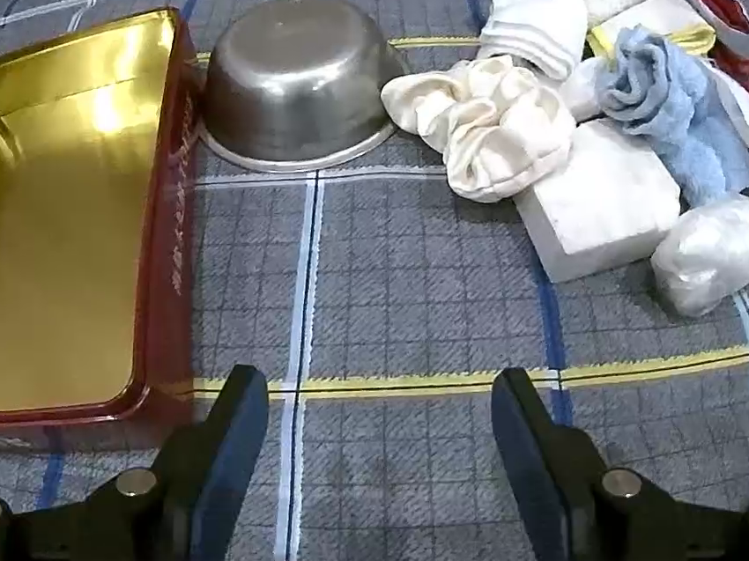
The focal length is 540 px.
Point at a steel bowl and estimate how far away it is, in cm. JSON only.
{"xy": [295, 92], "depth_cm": 25.7}
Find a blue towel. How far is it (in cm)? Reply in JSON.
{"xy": [674, 109], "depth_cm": 21.8}
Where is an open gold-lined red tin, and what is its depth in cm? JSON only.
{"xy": [26, 215], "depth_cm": 26.1}
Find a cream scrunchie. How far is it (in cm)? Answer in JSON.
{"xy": [498, 129], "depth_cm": 22.8}
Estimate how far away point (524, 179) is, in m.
0.224
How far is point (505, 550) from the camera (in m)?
0.164
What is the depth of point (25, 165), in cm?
28.1
